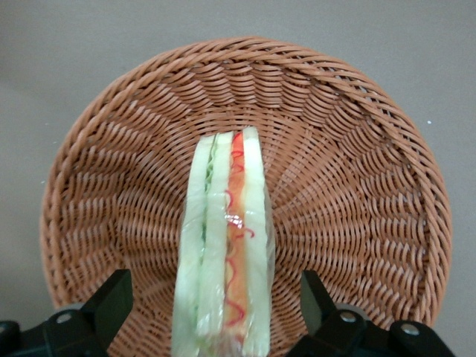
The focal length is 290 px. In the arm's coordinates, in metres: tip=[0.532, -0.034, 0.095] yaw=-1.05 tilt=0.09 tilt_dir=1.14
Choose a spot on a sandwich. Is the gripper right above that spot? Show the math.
Sandwich: at (225, 253)
Where the gripper would land: (218, 274)
Gap right in the image: about 0.005 m
Gap up in the image: about 0.015 m
Image right, in the arm's axes = (cos(yaw), sin(yaw)) = (cos(-1.05), sin(-1.05)) = (0.498, -0.867)
Image up, in the arm's axes = (-sin(yaw), cos(yaw)) = (0.867, 0.498)
Move = gap right * image right + gap up * image up = 0.005 * (0.498, -0.867) + 0.015 * (0.867, 0.498) = (0.015, 0.003) m
New position = tip + move = (0.532, -0.034) + (0.015, 0.003) = (0.547, -0.031) m
Distance to move = sqrt(0.015^2 + 0.003^2) = 0.015 m
Lined up (within 0.02 m)? 0.015 < 0.02, so yes
